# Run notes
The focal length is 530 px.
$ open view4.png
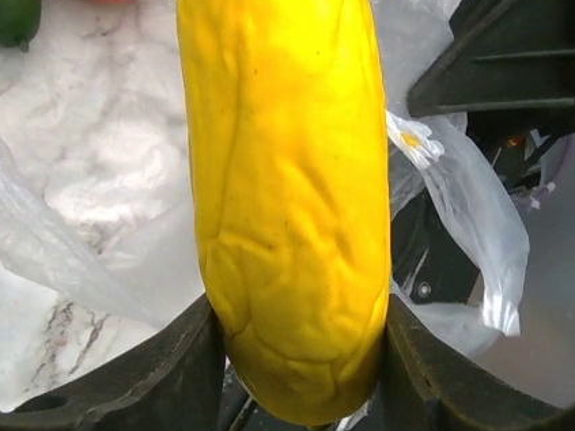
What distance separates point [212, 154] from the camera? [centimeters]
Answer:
It's 11.1 centimeters away.
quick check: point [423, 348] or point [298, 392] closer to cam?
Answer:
Should be point [423, 348].
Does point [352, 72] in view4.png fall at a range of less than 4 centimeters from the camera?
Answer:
Nope.
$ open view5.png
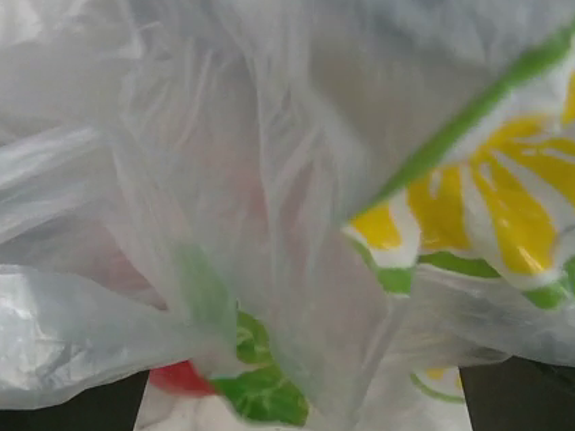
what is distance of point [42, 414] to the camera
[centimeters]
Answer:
The depth is 9.2 centimeters.
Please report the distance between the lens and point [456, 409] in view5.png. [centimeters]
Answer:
It's roughly 28.8 centimeters from the lens.
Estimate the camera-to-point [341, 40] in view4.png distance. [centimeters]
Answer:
Estimated at 10.4 centimeters.
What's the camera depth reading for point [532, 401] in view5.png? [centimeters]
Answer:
The depth is 8.9 centimeters.
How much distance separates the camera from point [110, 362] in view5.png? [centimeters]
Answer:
The depth is 11.8 centimeters.
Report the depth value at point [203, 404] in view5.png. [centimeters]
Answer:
Around 23.2 centimeters.
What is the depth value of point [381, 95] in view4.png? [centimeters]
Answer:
11.8 centimeters or so.
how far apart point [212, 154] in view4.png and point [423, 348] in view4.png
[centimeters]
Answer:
I'd say 5.7 centimeters.
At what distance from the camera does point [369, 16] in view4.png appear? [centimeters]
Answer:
Approximately 11.3 centimeters.
